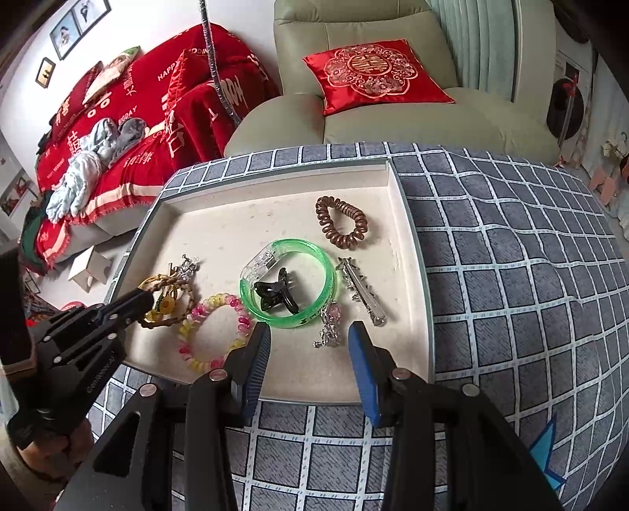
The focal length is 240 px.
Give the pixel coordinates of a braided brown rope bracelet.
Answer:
(189, 291)

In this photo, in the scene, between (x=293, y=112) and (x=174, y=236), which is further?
(x=293, y=112)

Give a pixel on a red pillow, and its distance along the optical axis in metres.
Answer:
(374,75), 0.551 metres

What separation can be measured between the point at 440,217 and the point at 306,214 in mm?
136

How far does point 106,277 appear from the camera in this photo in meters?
1.150

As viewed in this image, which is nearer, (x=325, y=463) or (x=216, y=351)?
(x=325, y=463)

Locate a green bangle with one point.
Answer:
[299, 318]

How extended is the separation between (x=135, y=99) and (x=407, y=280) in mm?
1713

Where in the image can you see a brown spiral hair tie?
(342, 224)

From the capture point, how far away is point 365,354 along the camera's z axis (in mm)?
92

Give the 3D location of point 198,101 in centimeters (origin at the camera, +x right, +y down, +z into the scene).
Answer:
(-34.9, -53.1, 57.5)

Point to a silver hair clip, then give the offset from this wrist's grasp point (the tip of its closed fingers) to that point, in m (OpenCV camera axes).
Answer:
(362, 291), offset (0.039, -0.019, 0.048)

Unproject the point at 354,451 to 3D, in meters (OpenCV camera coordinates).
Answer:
(0.031, 0.121, 0.125)

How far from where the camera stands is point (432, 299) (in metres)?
0.170

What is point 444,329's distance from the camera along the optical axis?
6.12 inches

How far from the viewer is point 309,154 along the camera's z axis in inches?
12.07

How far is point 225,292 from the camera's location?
21.0 cm

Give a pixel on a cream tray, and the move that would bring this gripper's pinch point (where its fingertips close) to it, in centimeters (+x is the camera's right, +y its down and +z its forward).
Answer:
(417, 252), offset (7.6, -4.8, 2.9)

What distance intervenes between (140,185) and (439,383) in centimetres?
111.6

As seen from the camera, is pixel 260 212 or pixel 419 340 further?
pixel 260 212

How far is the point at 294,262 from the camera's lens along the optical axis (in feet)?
0.694

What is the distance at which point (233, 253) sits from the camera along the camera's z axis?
233 mm

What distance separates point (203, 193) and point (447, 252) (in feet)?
0.899
